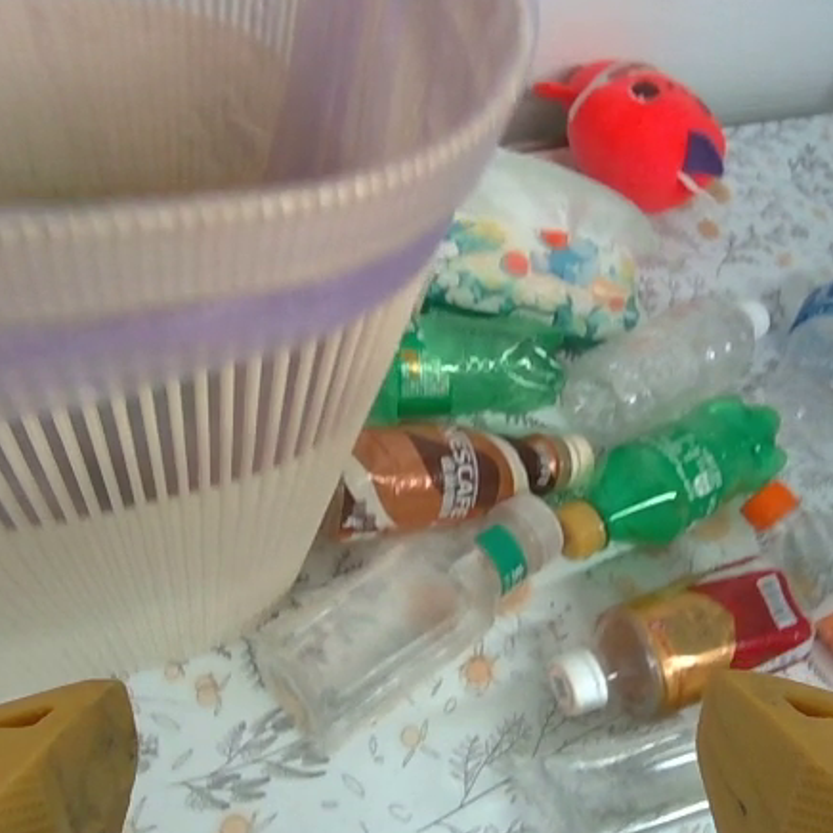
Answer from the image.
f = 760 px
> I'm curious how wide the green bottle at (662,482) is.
5.3 centimeters
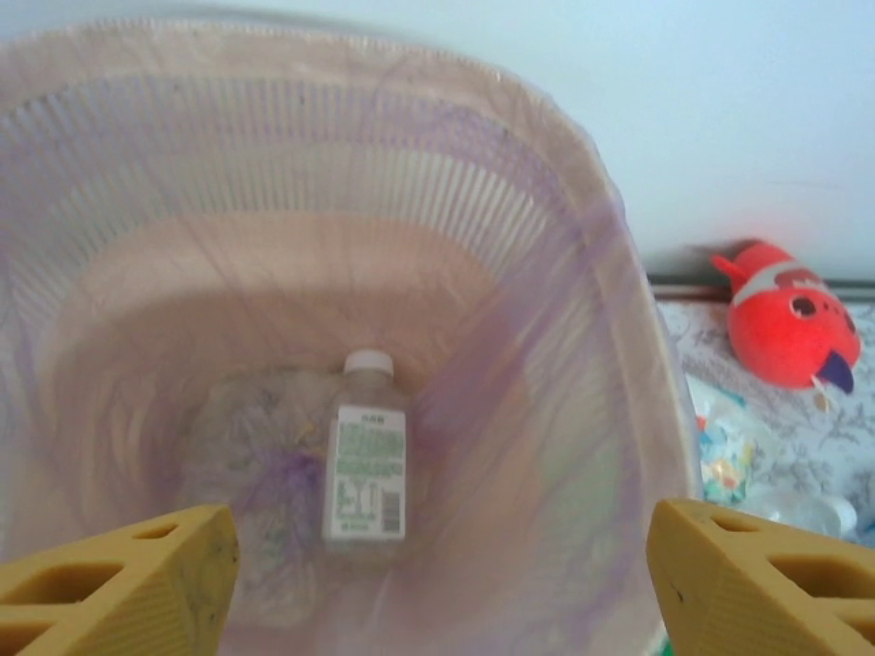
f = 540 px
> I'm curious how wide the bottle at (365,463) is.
5.7 centimeters
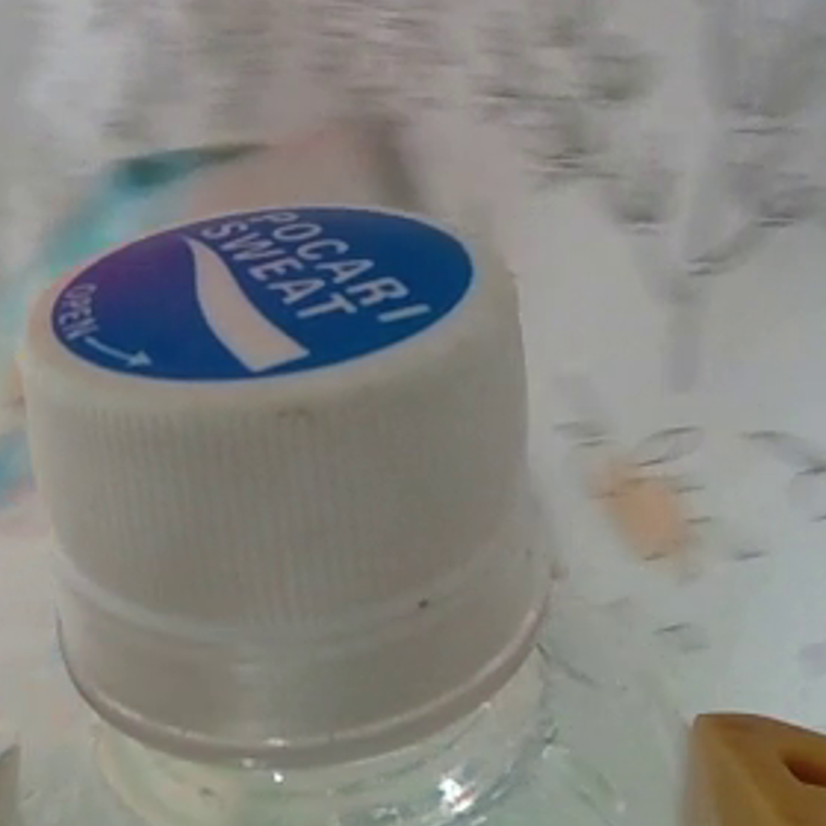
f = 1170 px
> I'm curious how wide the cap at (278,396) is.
3.4 centimeters
